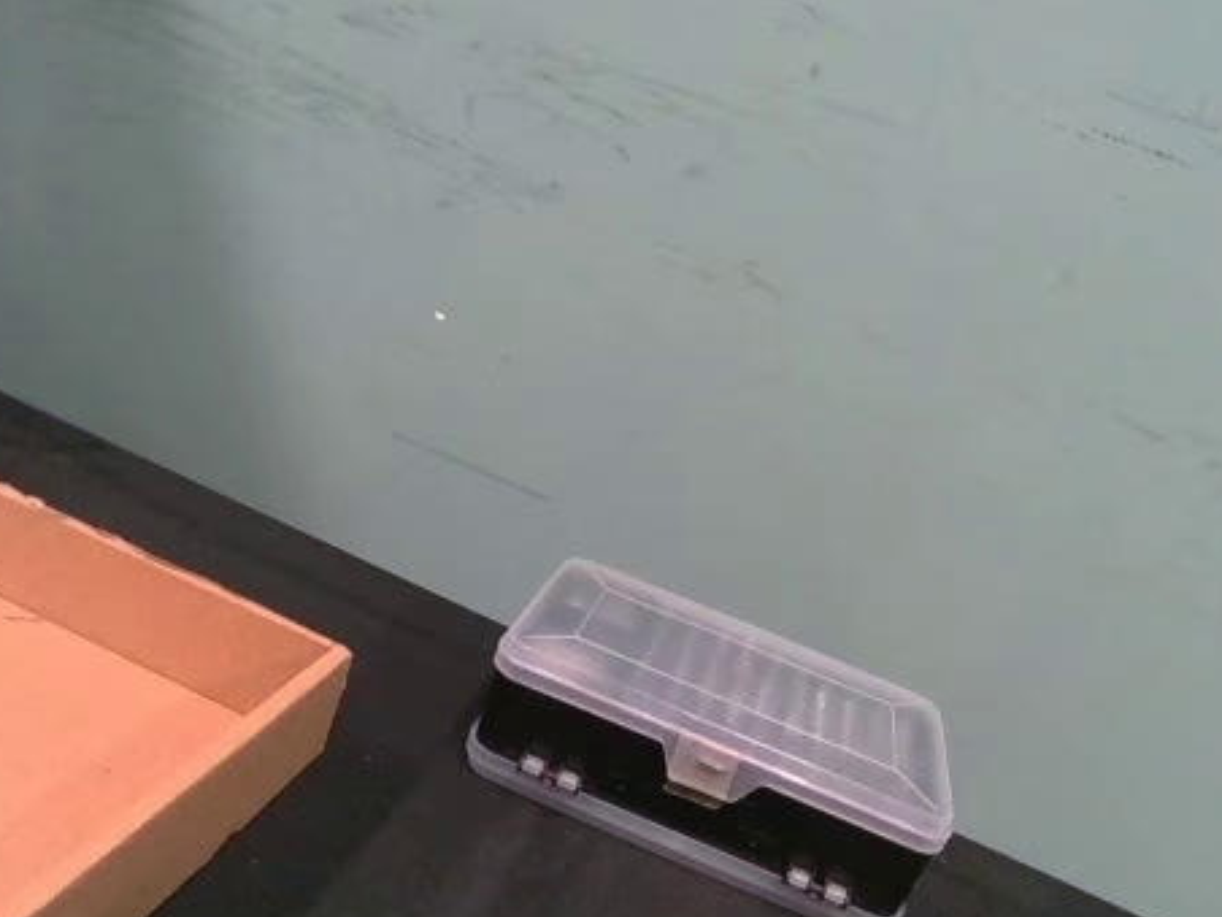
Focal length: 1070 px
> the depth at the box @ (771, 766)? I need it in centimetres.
33 centimetres.
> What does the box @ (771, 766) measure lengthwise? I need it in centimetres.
15 centimetres.
